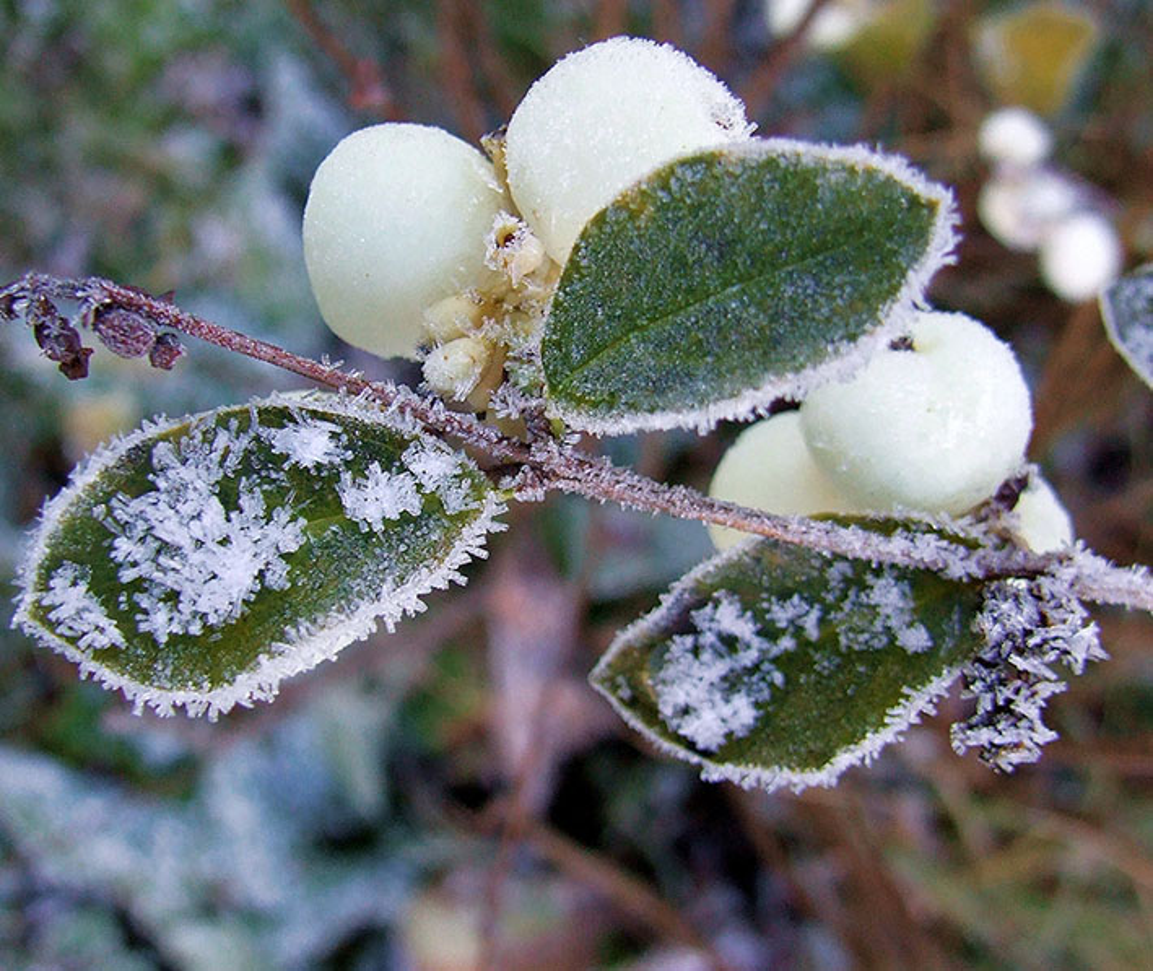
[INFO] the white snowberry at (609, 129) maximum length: 1.2 centimetres
